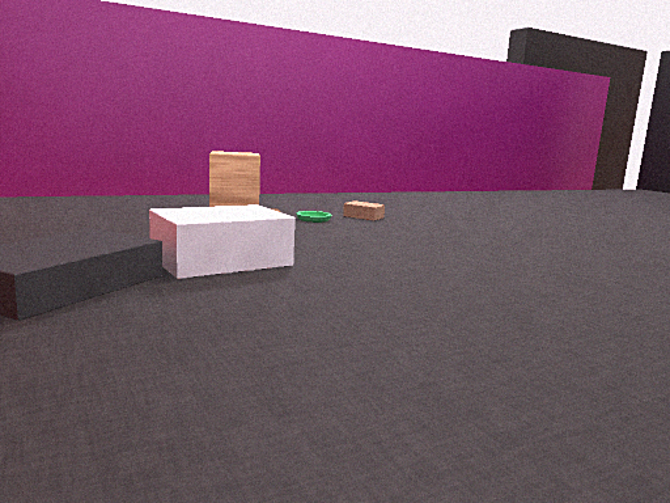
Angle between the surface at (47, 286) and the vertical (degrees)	0
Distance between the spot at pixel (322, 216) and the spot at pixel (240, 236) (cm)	31
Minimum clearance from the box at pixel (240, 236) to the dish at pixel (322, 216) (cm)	20
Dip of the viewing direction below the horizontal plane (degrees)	13
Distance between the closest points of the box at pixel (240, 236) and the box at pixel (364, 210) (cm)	29
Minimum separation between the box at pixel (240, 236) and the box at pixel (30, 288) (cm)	1
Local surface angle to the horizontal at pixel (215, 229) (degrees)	89
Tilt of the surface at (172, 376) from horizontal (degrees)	0
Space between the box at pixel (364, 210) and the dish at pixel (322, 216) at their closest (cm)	4
